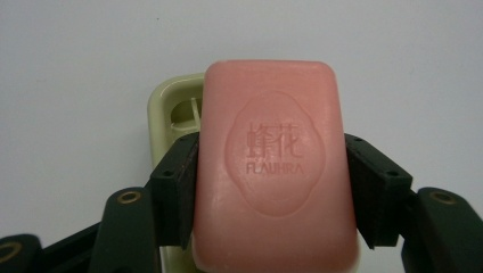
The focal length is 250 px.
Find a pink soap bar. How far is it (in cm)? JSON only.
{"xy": [276, 221], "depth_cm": 7.3}
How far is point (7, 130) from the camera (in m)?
0.16
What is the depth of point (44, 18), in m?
0.20
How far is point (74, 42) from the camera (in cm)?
19.0
